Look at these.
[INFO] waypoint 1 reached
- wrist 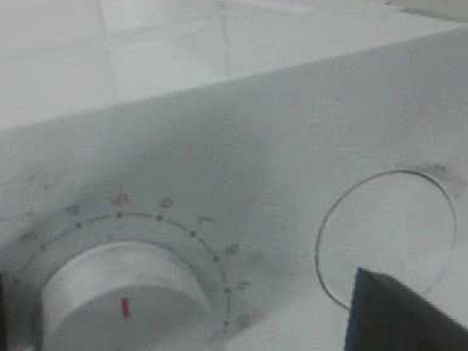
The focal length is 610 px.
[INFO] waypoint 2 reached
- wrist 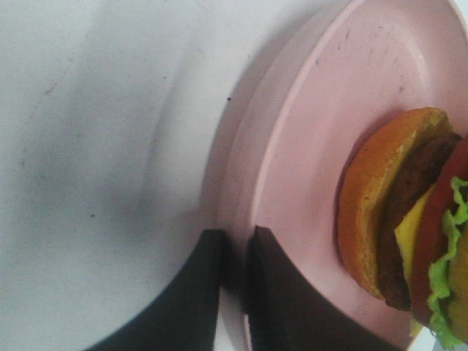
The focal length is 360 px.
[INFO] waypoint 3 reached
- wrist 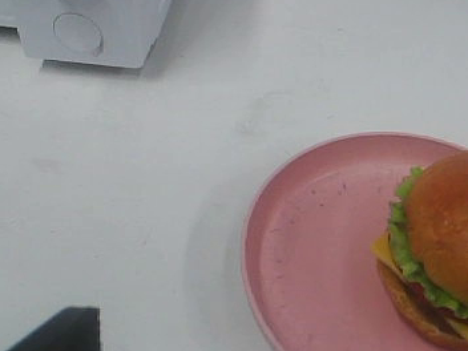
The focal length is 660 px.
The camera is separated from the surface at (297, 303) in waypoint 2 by 7.5 centimetres.
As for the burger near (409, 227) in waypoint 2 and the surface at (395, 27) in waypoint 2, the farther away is the surface at (395, 27) in waypoint 2.
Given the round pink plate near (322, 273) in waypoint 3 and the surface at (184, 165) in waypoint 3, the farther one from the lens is the surface at (184, 165) in waypoint 3.
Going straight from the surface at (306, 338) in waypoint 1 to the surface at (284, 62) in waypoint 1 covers 6.4 centimetres.
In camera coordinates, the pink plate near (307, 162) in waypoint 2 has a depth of 17.2 centimetres.
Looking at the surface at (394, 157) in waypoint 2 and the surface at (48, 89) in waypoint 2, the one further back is the surface at (394, 157) in waypoint 2.
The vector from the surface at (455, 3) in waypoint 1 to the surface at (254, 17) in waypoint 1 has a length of 5.9 centimetres.
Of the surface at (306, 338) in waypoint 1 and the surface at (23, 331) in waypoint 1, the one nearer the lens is the surface at (23, 331) in waypoint 1.
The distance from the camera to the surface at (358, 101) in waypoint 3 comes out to 52.8 centimetres.
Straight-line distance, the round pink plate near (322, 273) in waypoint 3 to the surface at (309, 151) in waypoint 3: 8.7 centimetres.
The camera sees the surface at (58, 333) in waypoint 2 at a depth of 11.8 centimetres.
